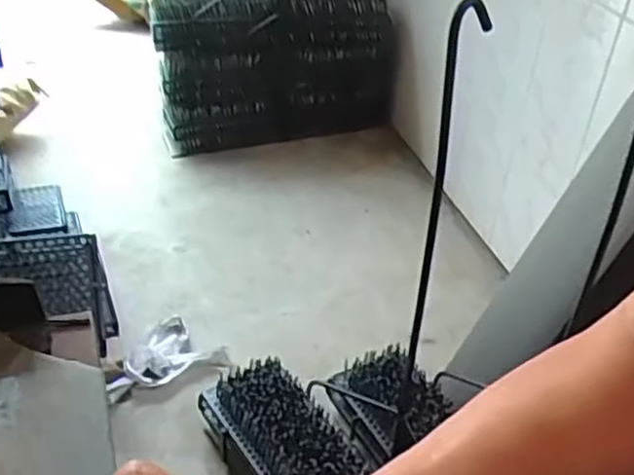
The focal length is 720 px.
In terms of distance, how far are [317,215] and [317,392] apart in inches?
24.05

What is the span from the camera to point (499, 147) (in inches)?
55.40

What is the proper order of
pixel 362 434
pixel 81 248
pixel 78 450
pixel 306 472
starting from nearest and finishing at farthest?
pixel 78 450 → pixel 81 248 → pixel 306 472 → pixel 362 434

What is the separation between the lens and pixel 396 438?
1045 mm

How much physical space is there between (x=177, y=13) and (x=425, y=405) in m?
1.14

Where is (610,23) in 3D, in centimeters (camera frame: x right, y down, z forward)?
(47.3, -34.5, 115.3)

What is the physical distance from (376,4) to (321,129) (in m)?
0.37

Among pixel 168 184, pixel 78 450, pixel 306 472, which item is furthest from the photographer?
pixel 168 184

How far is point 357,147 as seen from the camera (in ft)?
6.13

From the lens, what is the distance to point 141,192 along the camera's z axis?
1.71 metres

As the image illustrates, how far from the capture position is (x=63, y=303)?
2.702 ft

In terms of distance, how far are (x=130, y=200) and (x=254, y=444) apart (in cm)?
86.0

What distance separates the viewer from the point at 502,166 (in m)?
1.43

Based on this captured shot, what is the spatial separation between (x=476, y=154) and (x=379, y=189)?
0.40m

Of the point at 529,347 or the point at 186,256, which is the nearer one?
the point at 529,347

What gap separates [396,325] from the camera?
1373 mm

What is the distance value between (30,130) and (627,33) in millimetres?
1415

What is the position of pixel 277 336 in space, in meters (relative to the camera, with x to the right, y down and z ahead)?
(-0.073, 0.182, 1.328)

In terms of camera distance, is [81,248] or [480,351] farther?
[480,351]

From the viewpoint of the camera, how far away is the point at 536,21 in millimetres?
1251

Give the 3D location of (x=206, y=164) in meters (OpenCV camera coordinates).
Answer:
(-0.273, -0.180, 1.797)

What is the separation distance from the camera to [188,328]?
133.2 centimetres

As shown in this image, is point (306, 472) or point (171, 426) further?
point (171, 426)
